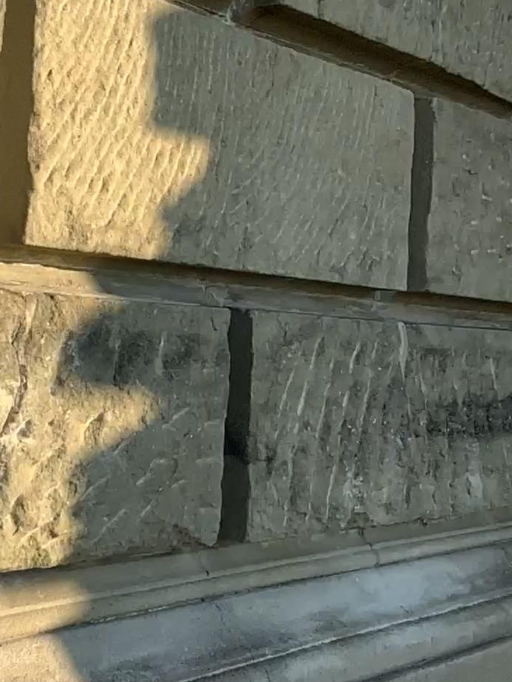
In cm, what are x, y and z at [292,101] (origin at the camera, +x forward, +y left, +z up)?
(228, -7, 46)

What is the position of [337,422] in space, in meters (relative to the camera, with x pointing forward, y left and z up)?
(2.44, -0.17, -0.17)

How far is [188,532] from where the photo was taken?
210 centimetres

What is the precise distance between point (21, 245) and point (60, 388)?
0.77 ft

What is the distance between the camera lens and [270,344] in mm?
2272

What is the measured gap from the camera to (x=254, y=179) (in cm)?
219

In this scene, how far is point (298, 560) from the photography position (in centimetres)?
244

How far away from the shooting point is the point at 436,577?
109 inches

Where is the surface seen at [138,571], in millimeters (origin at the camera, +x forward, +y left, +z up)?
(2092, 211, -412)

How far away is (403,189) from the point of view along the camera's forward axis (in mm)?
2612

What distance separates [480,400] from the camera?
2.90 metres

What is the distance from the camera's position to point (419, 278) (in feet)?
8.90

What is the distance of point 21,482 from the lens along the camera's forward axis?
1.77 meters
